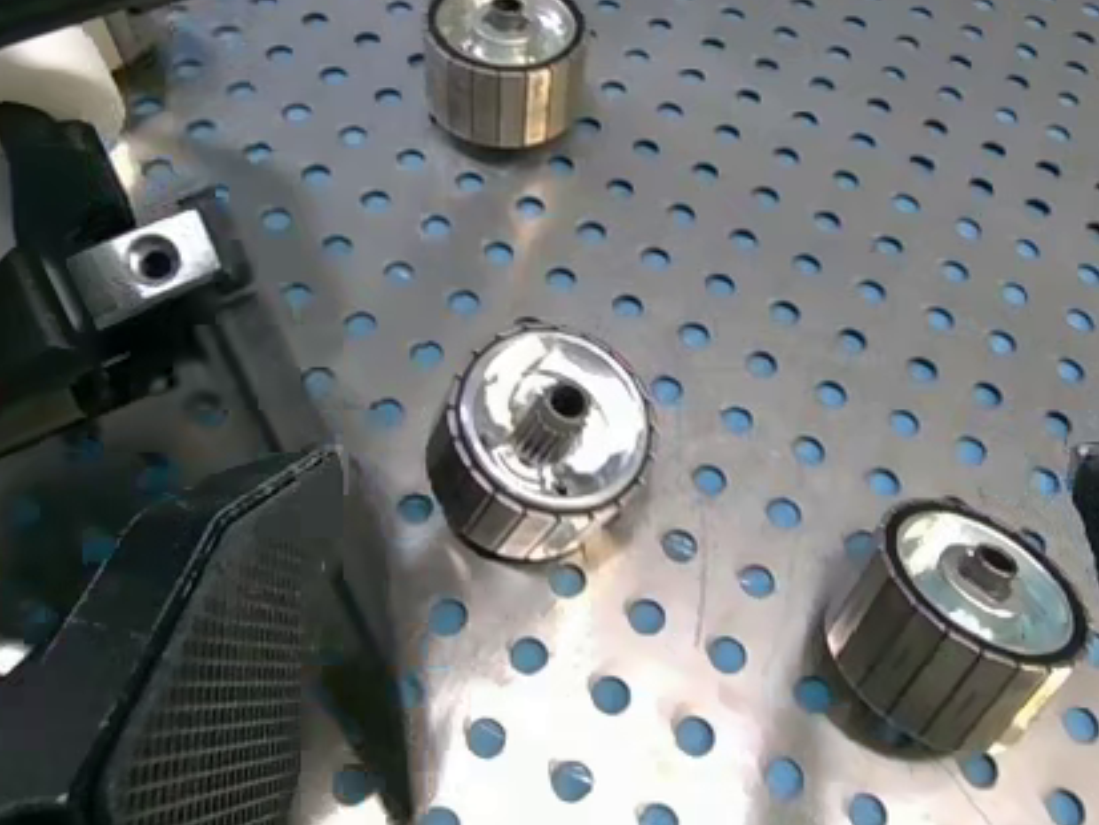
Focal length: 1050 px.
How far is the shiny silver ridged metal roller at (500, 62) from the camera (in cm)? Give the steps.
Actual span ≈ 3.3 cm
Edges: (426, 56), (578, 69)
Apparent span = √((578 - 426)² + (69 - 56)²) = 153 px
Distance = focal length · actual span / apparent span = 1050 · 3.3 / 153 = 22.6 cm
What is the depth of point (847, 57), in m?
0.28
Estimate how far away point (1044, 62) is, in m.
0.29
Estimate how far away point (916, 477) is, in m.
0.21
